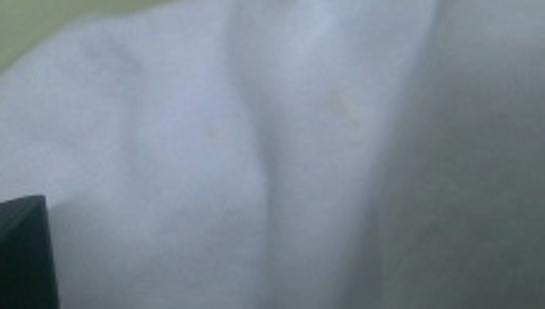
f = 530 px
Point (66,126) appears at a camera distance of 10.1 centimeters.
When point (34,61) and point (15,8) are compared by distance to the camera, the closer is point (34,61).
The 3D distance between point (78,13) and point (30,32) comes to 1.3 centimeters.
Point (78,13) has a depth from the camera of 13.2 centimeters.
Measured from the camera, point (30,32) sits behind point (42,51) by 2.5 centimeters.
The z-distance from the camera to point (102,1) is 13.2 centimeters.
